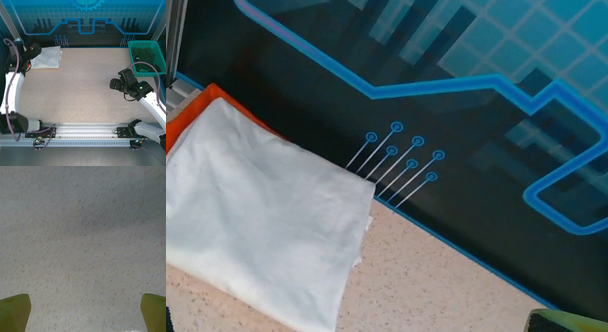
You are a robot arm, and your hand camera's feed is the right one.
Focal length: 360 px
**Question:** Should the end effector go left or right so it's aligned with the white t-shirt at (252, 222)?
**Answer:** Left, no doubt.

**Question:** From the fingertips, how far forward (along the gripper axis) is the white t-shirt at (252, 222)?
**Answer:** Around 0.285 m to go.

